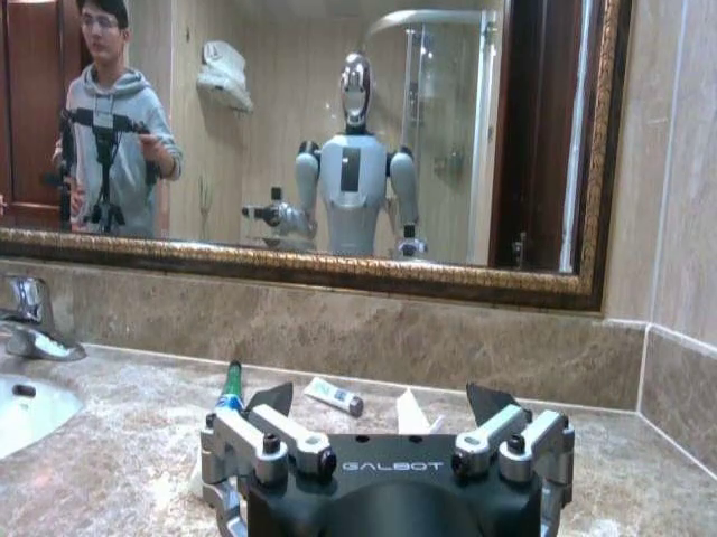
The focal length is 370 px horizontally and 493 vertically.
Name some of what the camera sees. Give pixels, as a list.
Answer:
- green-ended tube [231,385]

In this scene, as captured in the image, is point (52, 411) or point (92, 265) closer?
point (52, 411)

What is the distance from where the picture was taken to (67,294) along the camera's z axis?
76.8 centimetres

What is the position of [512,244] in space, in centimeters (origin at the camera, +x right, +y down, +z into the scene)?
(72.2, -11.5, 173.6)

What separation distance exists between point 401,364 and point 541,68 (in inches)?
54.78

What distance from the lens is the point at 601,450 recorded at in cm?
53.3

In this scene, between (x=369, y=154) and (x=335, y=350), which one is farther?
(x=369, y=154)

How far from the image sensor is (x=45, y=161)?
6.933 feet

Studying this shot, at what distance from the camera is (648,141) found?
639 millimetres

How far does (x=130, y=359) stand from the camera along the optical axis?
0.708 meters

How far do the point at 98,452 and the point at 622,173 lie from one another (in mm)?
866

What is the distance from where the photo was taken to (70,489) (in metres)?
0.394

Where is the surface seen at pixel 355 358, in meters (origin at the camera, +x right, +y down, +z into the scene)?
(-0.009, 0.118, 0.702)

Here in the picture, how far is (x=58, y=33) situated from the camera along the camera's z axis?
2.102 meters

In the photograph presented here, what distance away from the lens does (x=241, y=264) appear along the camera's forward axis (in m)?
0.708

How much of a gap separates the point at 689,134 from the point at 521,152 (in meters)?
1.162

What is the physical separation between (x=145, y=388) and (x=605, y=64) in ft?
2.893

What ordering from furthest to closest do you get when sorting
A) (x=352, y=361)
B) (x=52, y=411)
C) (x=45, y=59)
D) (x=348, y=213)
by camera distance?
(x=45, y=59) > (x=348, y=213) > (x=352, y=361) > (x=52, y=411)
